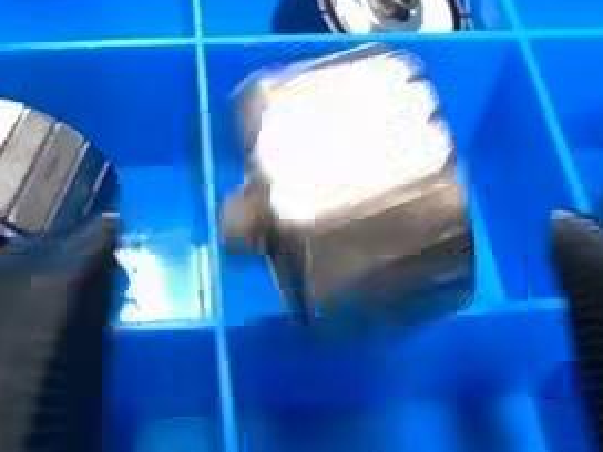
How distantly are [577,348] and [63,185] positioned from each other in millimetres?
75

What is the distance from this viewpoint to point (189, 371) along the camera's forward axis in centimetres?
12.1

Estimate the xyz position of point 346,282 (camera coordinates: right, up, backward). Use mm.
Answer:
(5, -6, -96)

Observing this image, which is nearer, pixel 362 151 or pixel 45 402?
pixel 45 402

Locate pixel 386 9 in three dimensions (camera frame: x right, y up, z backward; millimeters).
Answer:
(15, 39, -158)

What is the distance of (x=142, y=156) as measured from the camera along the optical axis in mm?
159

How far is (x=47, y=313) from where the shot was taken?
7.6cm

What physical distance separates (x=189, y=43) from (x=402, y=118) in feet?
0.18

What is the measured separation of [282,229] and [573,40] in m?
0.08

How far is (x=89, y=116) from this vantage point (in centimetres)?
14.9

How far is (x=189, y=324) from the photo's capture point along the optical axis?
0.11m

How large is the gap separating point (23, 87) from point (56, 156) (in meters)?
0.02

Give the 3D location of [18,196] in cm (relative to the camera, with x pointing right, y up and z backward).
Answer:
(-4.1, 0.4, -12.6)

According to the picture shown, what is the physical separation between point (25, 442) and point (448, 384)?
0.09 metres

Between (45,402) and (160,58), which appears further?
(160,58)

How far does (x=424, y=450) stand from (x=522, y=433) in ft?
0.05

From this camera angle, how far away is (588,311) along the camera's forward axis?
0.324 ft

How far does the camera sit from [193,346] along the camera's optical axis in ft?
0.38

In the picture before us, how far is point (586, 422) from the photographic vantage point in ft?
0.33

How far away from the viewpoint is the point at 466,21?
166mm

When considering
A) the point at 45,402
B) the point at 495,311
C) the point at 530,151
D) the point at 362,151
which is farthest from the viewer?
the point at 530,151

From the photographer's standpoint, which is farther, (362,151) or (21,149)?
(21,149)

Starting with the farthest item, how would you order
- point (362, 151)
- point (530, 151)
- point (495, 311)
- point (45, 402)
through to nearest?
1. point (530, 151)
2. point (495, 311)
3. point (362, 151)
4. point (45, 402)
